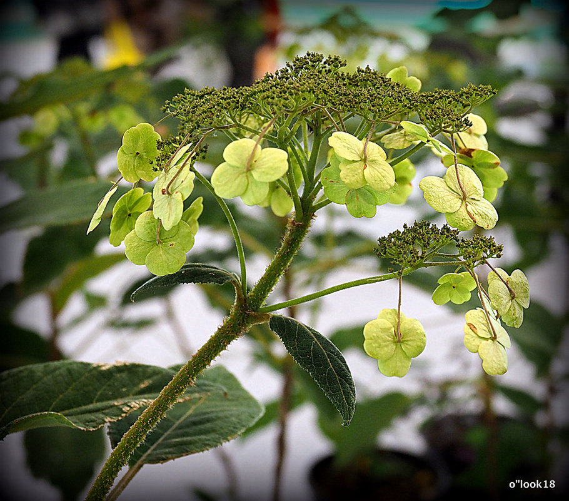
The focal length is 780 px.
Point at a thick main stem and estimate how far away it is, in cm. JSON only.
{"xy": [201, 359], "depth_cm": 31.0}
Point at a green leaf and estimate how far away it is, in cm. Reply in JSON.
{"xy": [196, 420], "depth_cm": 38.3}
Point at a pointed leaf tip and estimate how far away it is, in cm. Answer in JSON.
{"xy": [319, 363], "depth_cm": 30.8}
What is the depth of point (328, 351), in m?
0.31
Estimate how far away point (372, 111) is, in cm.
29.7
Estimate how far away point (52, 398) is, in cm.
36.3
